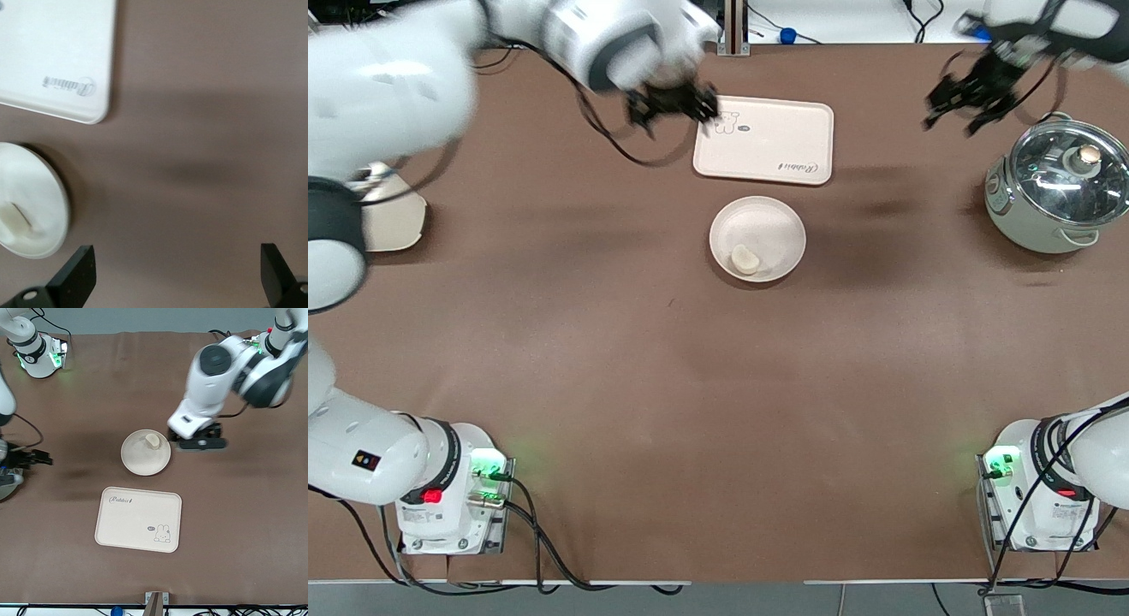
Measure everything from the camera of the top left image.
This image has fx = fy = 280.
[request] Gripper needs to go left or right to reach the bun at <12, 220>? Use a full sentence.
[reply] Compared with the jaws, the bun at <12, 220> is off to the left.
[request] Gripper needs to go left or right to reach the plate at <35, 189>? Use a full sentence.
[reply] Compared with the jaws, the plate at <35, 189> is off to the left.
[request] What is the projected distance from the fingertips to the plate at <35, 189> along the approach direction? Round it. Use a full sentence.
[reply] Measured along the approach axis, the fingertips are short of the plate at <35, 189> by 29 cm.
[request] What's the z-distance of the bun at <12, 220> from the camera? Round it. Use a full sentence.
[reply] The depth of the bun at <12, 220> is 48 cm.
